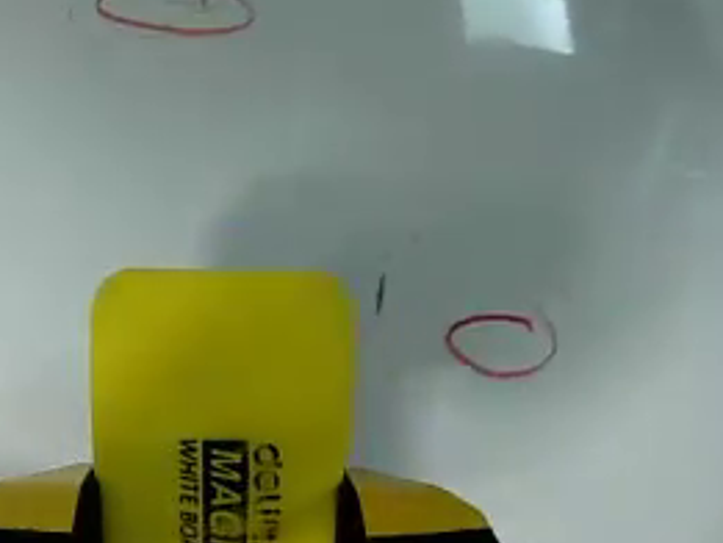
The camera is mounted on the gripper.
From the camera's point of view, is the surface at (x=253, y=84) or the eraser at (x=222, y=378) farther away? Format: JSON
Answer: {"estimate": "surface at (x=253, y=84)"}
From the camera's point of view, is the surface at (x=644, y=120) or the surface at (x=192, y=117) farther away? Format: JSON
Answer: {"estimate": "surface at (x=644, y=120)"}
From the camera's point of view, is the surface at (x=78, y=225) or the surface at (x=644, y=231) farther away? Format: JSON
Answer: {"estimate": "surface at (x=644, y=231)"}
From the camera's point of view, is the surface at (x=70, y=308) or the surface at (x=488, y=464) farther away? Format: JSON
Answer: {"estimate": "surface at (x=488, y=464)"}
